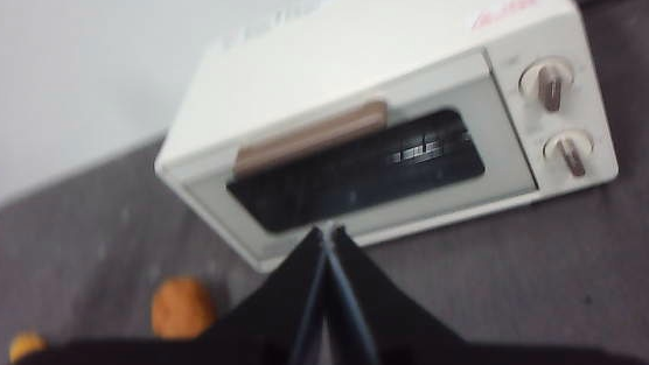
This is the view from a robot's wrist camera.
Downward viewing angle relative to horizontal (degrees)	39
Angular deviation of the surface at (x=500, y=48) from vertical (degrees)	1
